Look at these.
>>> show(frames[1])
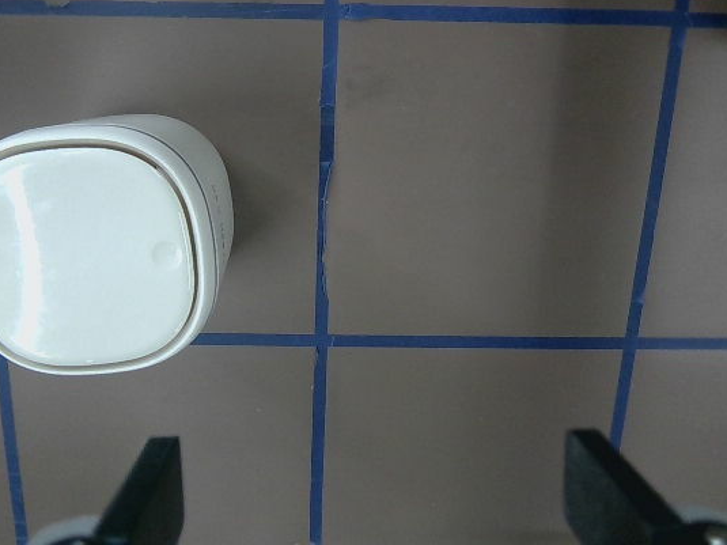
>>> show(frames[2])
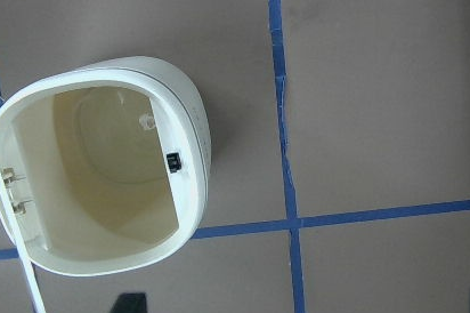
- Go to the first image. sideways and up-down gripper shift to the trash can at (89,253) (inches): left by 5.2 / up by 1.0
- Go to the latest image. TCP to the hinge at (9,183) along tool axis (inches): 6.4
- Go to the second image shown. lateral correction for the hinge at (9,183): left
